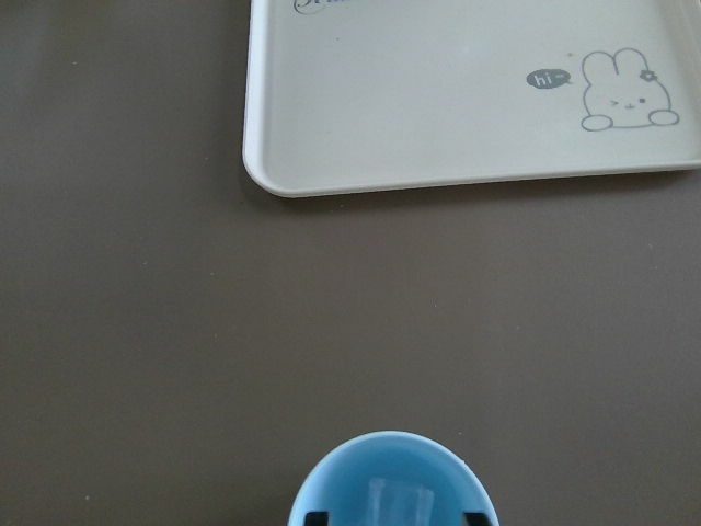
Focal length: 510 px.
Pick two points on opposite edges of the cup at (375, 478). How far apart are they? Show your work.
True size ≈ 6.5 cm
Edges: (306, 478), (477, 478)
Size in the image = 477 - 306 = 171 px
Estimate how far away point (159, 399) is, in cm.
28.6
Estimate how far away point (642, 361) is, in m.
0.270
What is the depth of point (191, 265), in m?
0.314
